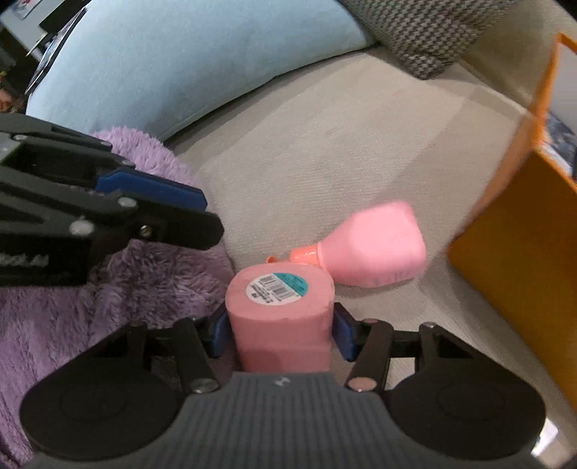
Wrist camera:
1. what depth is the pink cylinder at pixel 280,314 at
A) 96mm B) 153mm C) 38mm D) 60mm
A
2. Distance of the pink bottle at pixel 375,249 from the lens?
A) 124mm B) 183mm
A
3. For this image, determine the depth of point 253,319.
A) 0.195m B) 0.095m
B
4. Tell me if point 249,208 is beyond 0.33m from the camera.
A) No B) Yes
A
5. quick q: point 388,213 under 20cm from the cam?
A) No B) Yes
B
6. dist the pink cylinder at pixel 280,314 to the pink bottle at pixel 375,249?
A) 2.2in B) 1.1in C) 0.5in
A
